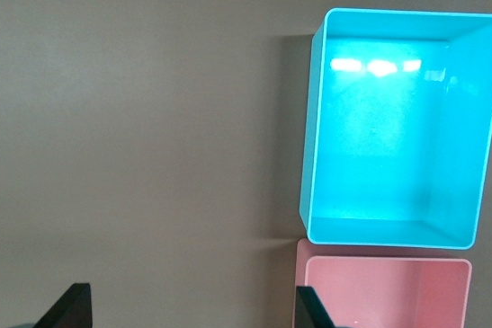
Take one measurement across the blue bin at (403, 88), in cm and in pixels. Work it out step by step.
Actual span ≈ 32.4 cm
Opposite edges: (393, 245), (410, 11)
Span in pixels = sqrt((410 - 393)^2 + (245 - 11)^2) = 235 px
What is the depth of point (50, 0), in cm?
54.3
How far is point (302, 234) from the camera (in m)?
0.592
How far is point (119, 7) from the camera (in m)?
0.544
